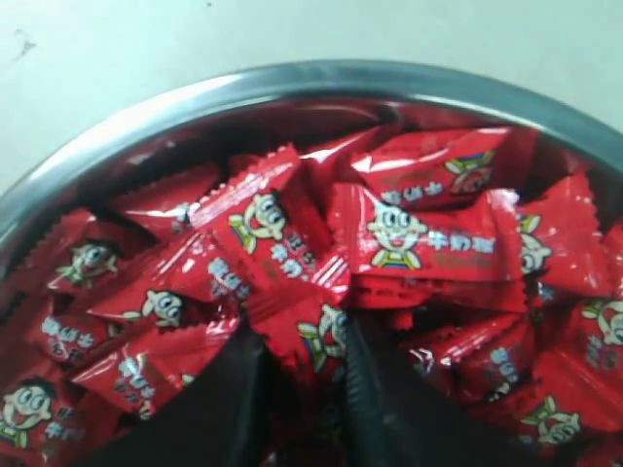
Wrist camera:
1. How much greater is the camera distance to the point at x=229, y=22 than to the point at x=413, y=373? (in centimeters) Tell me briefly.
Depth-wise, the point at x=229, y=22 exceeds the point at x=413, y=373 by 5.8 cm.
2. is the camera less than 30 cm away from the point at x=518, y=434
yes
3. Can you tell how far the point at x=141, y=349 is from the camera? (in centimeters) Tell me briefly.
The camera sees the point at x=141, y=349 at a depth of 13.0 cm.
